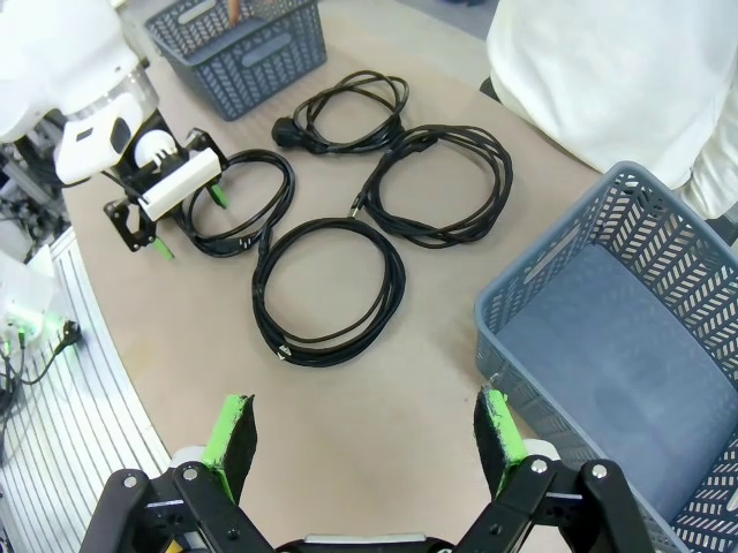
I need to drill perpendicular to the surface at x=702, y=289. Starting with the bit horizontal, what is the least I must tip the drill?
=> 3°
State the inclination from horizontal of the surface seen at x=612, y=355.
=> 1°
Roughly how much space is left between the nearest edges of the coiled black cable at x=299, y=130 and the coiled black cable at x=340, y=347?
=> 0.097 m
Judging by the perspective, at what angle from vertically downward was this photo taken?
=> 27°
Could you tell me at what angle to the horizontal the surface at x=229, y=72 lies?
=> 87°
